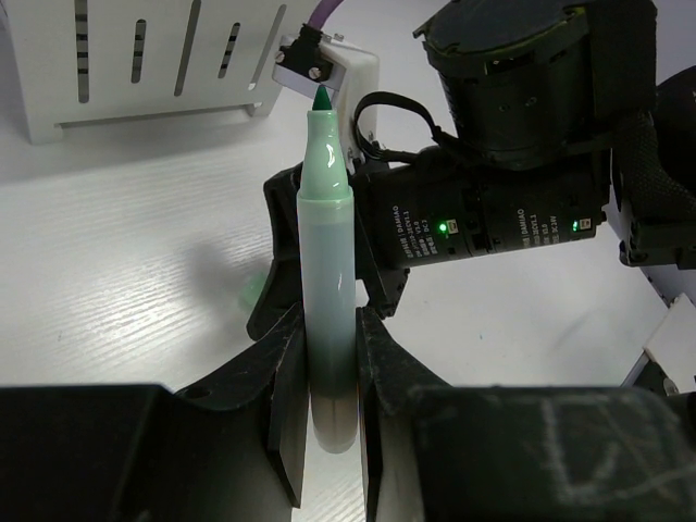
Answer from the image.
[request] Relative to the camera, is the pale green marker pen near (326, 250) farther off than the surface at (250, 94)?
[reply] No.
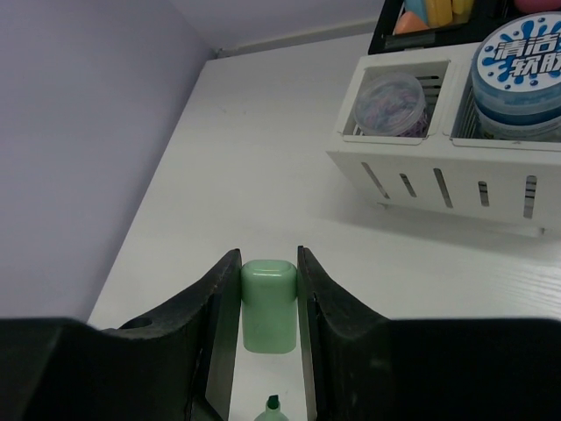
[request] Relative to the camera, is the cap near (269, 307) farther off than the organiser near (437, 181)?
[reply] No.
